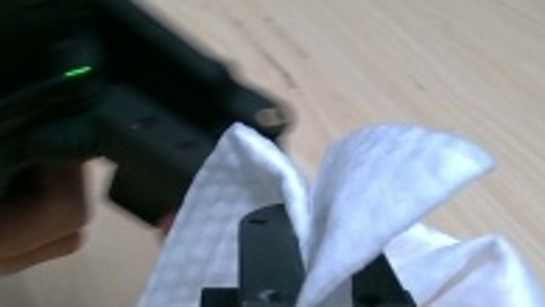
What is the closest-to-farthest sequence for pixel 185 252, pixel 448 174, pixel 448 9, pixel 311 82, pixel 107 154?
pixel 448 174 → pixel 185 252 → pixel 107 154 → pixel 311 82 → pixel 448 9

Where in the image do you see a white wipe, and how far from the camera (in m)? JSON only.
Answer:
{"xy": [387, 191], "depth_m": 0.088}

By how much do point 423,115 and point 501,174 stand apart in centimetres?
6.0

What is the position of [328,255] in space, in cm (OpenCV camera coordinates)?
(0.7, 1.4, 8.0)

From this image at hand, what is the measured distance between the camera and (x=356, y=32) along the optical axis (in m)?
0.452

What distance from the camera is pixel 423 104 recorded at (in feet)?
1.282

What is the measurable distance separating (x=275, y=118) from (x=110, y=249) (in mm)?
153

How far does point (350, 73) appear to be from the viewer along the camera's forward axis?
0.408m

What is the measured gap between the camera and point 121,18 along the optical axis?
0.136m

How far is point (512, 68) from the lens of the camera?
0.438 metres

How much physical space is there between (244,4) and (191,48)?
33.4 cm

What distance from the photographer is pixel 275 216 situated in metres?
0.097

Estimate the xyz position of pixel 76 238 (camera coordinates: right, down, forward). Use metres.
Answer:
(-0.060, 0.026, 0.182)

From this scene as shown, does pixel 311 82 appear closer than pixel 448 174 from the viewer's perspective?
No

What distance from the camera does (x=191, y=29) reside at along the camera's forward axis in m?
0.427

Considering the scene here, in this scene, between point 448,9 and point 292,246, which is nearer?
point 292,246

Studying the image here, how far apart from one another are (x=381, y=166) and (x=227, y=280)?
0.035 m

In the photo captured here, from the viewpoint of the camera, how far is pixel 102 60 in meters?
0.139
